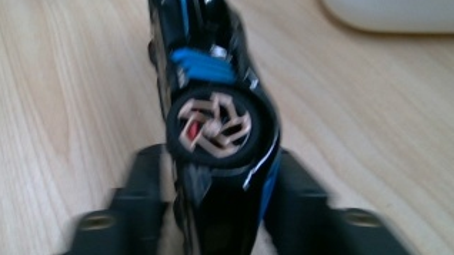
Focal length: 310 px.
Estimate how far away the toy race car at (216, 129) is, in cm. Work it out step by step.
Physical span ≈ 2.5 cm
Edges: (166, 137), (278, 120)
Apparent span = √((278 − 166)² + (137 − 120)²) = 113 px
Depth = focal length × physical span ÷ apparent span = 310 × 2.5 ÷ 113 = 6.9 cm
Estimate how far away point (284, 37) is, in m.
0.184
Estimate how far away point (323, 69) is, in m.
0.173
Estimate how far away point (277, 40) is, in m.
0.182
